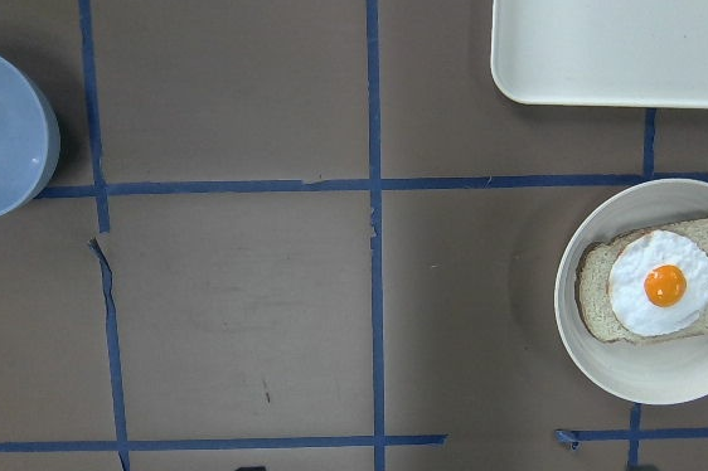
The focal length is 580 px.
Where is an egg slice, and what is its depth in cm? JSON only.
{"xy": [662, 281], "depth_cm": 49.7}
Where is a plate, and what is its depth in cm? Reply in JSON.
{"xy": [678, 370], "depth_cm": 53.3}
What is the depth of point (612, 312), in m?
0.512
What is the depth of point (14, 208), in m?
0.479
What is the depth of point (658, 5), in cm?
49.3
